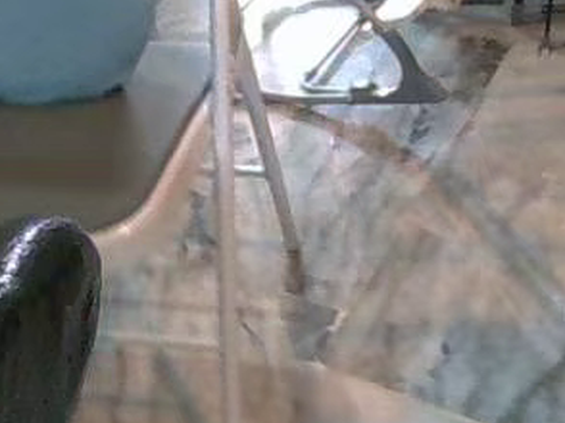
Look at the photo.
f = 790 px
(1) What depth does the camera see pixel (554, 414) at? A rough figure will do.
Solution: Looks like 37 inches.
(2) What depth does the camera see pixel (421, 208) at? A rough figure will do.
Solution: Looks like 48 inches.
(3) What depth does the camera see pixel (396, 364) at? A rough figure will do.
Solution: Looks like 40 inches.
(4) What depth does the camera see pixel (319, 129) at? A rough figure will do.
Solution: Looks like 56 inches.
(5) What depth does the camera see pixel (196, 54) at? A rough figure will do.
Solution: Looks like 35 inches.
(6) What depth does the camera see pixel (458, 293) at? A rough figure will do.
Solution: Looks like 43 inches.
